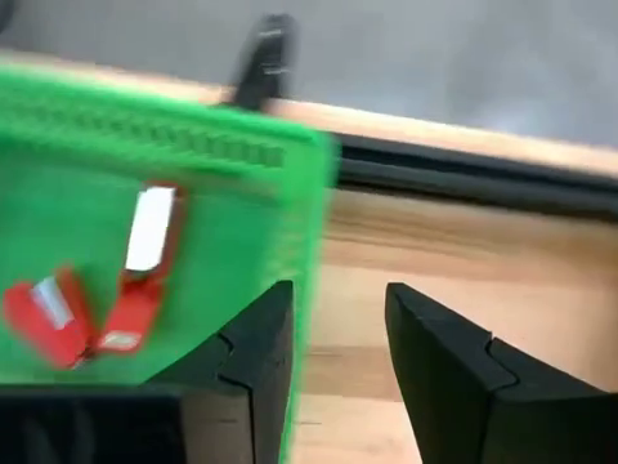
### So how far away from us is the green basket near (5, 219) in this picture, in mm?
About 172 millimeters

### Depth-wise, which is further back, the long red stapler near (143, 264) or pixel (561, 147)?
Pixel (561, 147)

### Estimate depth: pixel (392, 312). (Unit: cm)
About 10.0 centimeters

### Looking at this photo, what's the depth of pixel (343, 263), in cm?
About 19.1 centimeters

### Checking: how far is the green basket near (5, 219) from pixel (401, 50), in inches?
About 52.1 inches

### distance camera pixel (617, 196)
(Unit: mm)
About 203 millimeters

